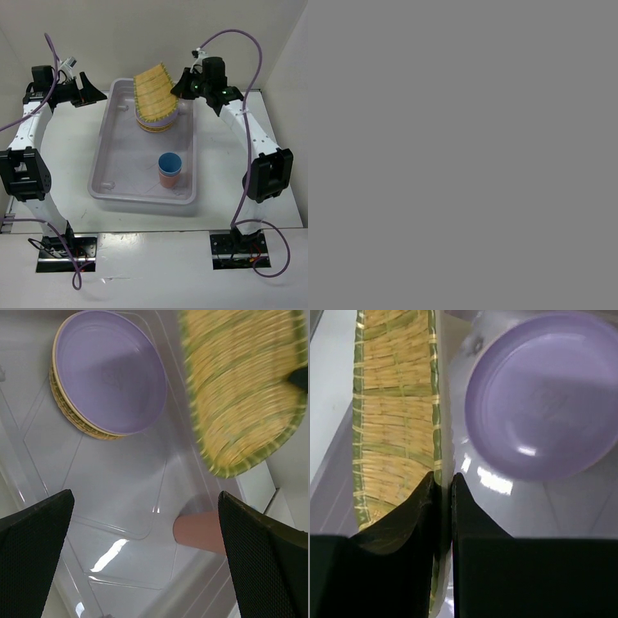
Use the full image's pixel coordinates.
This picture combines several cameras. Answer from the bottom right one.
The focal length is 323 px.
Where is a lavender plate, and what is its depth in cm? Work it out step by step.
Pixel: (553, 394)
Edges: (551, 312), (551, 479)
Apparent size = 479 - 312 = 167 px
Physical size: about 19.3 cm
Depth = focal length * physical size / apparent size = 323 * 19.3 / 167 = 37.3 cm
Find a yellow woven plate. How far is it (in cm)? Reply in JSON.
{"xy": [393, 390], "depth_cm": 22.7}
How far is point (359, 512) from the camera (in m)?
0.261
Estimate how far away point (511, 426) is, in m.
0.391
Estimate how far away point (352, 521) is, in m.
0.505
